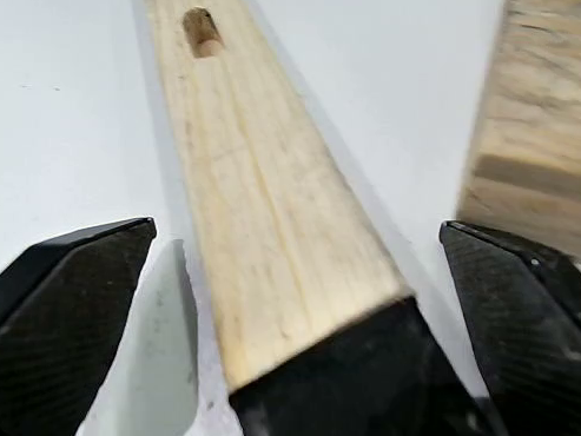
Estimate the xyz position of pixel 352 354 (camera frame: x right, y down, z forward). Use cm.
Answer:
(1.1, 2.4, 6.3)

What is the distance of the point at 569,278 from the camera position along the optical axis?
5.8cm

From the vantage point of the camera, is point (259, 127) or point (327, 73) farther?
point (327, 73)

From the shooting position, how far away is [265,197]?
80 mm

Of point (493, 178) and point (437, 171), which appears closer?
point (493, 178)

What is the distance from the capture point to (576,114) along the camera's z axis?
0.078 metres

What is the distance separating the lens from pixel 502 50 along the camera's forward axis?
9.6 centimetres

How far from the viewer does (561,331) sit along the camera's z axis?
0.054m

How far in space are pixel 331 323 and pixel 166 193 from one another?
0.082 meters

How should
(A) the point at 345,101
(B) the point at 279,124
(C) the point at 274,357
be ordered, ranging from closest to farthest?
1. (C) the point at 274,357
2. (B) the point at 279,124
3. (A) the point at 345,101

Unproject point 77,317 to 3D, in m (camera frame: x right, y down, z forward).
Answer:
(-0.040, 0.019, 0.069)

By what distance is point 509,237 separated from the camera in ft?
0.239

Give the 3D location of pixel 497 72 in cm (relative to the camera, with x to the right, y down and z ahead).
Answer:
(5.4, -3.8, 9.0)

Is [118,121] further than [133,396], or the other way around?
[118,121]

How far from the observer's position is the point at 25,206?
130 millimetres

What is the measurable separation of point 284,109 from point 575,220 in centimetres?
7.6

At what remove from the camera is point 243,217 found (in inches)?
3.07

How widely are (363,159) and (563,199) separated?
5.9 cm

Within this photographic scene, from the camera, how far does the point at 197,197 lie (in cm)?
8.6

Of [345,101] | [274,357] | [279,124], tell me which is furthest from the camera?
[345,101]

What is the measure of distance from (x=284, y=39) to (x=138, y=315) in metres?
0.131

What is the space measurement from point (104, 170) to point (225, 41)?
0.210ft
